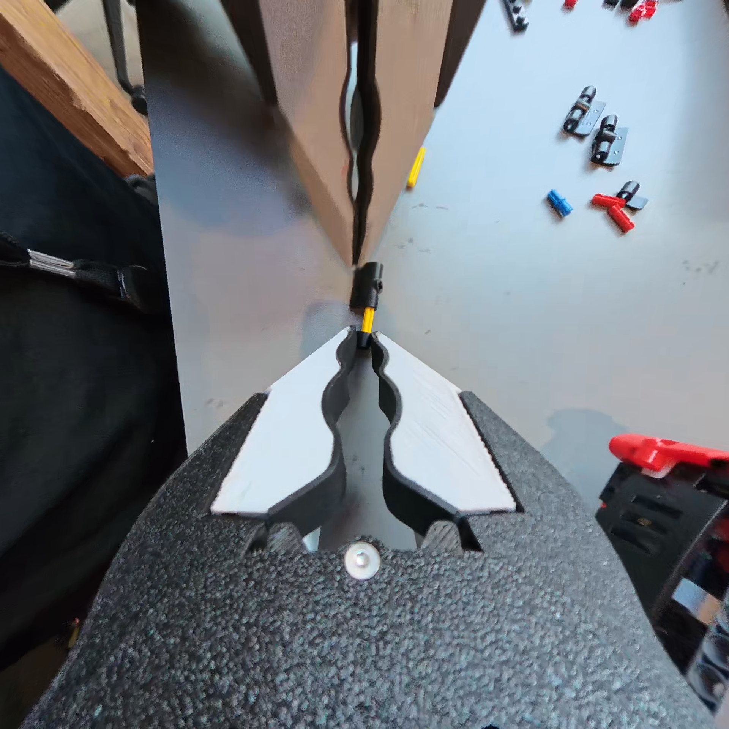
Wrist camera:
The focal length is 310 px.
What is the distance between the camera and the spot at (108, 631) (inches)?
1.8
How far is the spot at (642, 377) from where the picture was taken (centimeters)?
15.1
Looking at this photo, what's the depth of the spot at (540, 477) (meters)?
0.071
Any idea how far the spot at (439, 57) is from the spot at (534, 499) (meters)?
0.137
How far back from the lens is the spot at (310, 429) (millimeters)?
83
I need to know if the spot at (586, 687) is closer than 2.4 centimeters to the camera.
No
